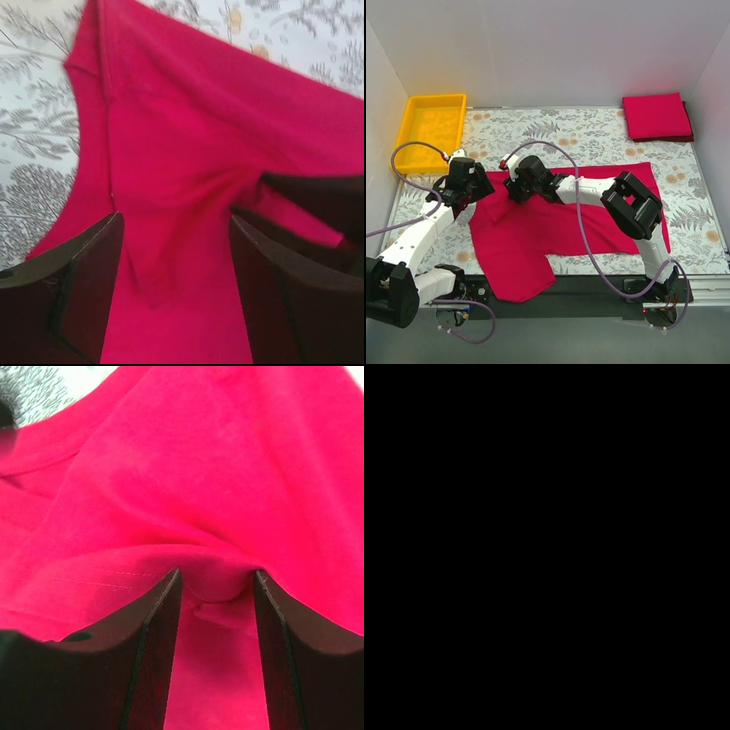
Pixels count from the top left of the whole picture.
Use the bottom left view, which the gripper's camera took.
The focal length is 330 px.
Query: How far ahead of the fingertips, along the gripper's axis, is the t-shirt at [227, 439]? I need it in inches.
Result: 2.8 in
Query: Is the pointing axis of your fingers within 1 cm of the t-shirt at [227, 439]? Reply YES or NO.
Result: NO
